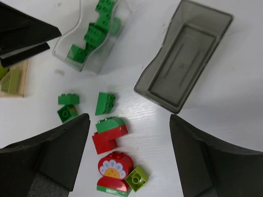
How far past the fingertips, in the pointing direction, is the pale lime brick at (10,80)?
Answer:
Roughly 19.4 cm.
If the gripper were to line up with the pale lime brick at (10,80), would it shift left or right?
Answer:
Left.
